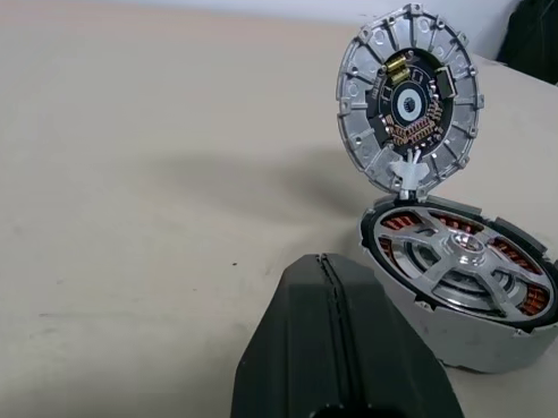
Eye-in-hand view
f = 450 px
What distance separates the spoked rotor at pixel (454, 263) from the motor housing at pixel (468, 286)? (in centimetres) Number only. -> 1.1
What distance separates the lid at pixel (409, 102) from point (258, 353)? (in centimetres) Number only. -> 18.5
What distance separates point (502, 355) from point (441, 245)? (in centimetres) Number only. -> 5.0
